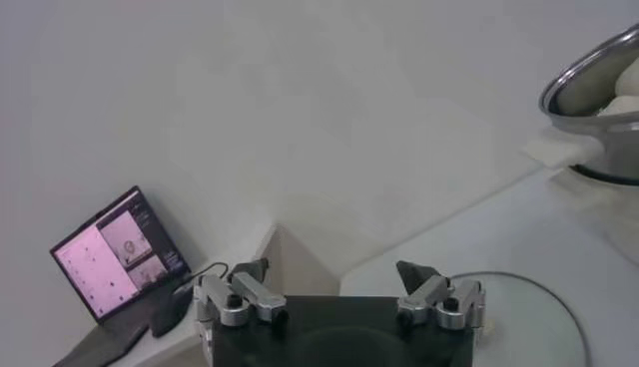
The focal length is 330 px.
- How far from the camera would you say the point at (x=26, y=221) is?
A. 34.5 inches
B. 19.5 inches
C. 61.1 inches
D. 11.1 inches
- A.
- How much distance lies between the point at (x=402, y=158) and the point at (x=405, y=19), point to point?
A. 2.7 inches
B. 20.8 inches
C. 10.5 inches
D. 5.4 inches
- C.
- Let me know the depth of the point at (x=623, y=259).
A. 16.1 inches
B. 9.3 inches
- A.
- Which is at less depth: the point at (x=173, y=295) or the point at (x=59, y=329)?
A. the point at (x=59, y=329)
B. the point at (x=173, y=295)
- B.
- Given the point at (x=402, y=158) and the point at (x=607, y=259), return the one farther from the camera.
A. the point at (x=402, y=158)
B. the point at (x=607, y=259)
- A.
- How far off is the point at (x=607, y=259) from the point at (x=59, y=329)?
A. 25.4 inches
B. 53.3 inches
- B.
- Find the depth of the point at (x=405, y=19).
A. 24.1 inches
B. 44.6 inches
C. 13.0 inches
D. 82.6 inches
- A.
